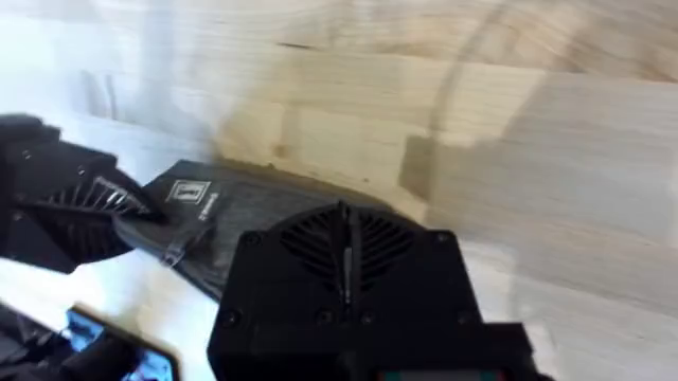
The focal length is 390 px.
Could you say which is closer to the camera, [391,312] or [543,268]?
[391,312]

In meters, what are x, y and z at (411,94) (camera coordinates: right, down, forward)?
(0.047, -0.063, 0.269)

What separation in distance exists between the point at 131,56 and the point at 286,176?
0.630ft

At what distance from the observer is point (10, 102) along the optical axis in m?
0.47

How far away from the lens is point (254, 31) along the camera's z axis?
1.001ft

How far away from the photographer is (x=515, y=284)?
0.28 m

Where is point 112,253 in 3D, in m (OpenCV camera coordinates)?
(-0.179, 0.053, 0.300)

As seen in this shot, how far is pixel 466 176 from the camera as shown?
0.27 m

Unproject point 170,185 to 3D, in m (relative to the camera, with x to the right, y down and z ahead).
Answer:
(-0.142, 0.000, 0.318)

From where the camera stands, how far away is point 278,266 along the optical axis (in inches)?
5.23

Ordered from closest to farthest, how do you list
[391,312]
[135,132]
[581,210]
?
[391,312], [581,210], [135,132]

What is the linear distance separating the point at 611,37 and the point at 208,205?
0.28m

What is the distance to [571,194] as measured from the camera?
247mm

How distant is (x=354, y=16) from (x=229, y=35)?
0.11 metres

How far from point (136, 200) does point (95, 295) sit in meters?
0.32

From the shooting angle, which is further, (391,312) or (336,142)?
(336,142)

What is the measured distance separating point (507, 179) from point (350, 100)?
125 mm

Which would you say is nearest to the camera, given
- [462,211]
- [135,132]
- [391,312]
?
[391,312]

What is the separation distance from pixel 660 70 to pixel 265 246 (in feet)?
0.75

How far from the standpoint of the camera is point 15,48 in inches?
17.04

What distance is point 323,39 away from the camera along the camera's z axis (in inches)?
11.18

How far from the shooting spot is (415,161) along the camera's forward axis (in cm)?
28.2

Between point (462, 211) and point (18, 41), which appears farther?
point (18, 41)
